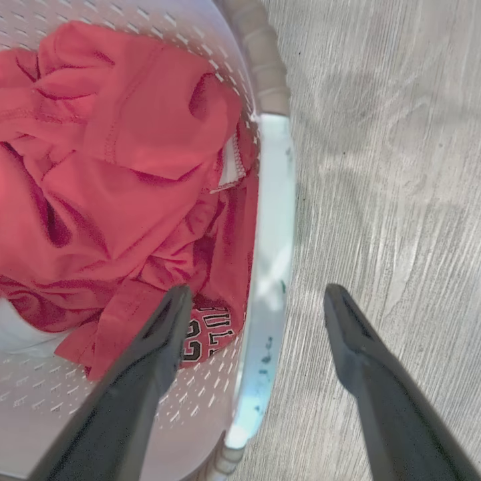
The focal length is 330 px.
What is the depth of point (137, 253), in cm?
20.2
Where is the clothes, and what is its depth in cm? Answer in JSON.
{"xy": [93, 174], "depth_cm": 18.8}
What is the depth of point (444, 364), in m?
0.283
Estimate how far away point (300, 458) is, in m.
0.312
